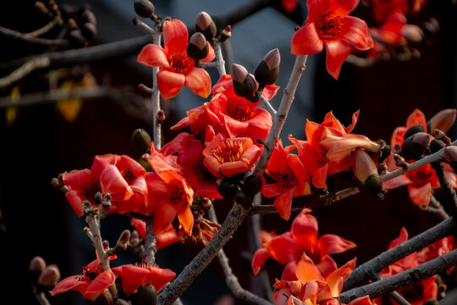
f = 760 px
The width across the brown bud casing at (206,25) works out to 0.9 in.
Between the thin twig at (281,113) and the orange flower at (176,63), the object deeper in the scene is the orange flower.
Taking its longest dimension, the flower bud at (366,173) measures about 1.9 in.
